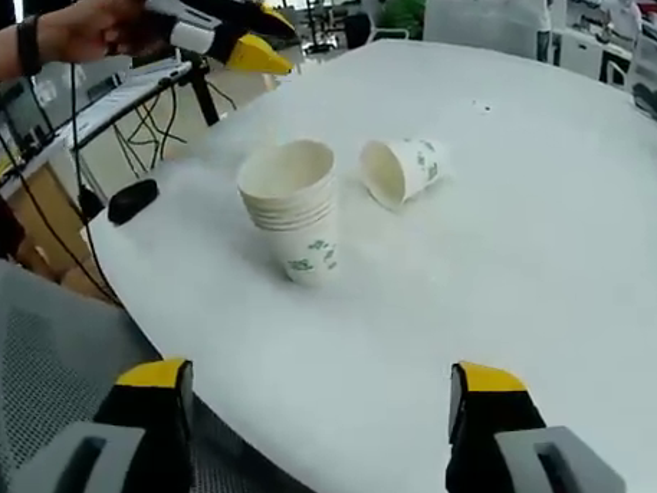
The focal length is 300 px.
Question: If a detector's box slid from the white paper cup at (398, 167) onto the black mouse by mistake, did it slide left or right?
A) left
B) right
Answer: A)

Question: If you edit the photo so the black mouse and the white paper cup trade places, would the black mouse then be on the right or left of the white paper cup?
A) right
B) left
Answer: A)

